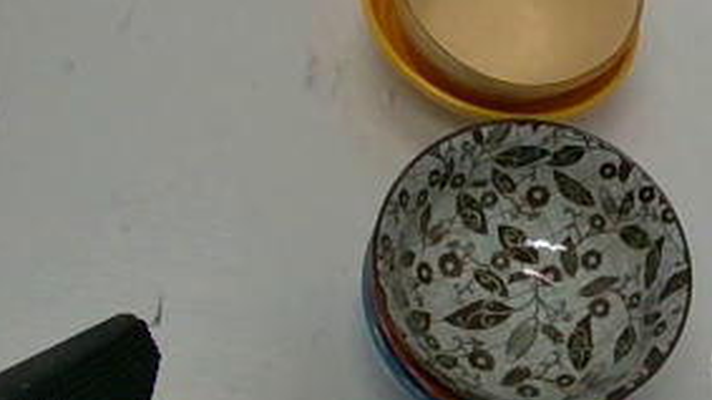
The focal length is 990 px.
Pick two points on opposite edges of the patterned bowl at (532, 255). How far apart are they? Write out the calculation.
Actual span ≈ 11.4 cm
Edge pixels: (418, 157), (643, 381)
Span in pixels = √((643 - 418)² + (381 - 157)²) = 317 px
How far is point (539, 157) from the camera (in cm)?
38.7
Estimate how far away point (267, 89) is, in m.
0.443
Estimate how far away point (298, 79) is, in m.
0.449
